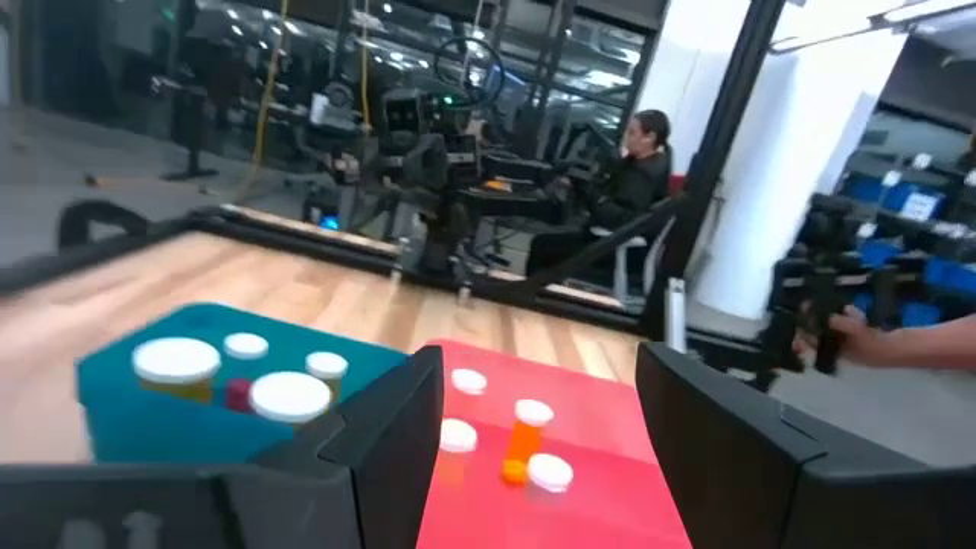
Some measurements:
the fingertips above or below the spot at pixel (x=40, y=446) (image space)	above
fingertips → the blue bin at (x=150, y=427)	280 mm
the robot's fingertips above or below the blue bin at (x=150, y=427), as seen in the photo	above
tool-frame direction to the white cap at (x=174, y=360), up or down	down
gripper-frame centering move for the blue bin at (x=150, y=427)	210 mm to the left and 122 mm down
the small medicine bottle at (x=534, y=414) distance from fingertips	284 mm
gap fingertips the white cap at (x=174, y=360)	283 mm
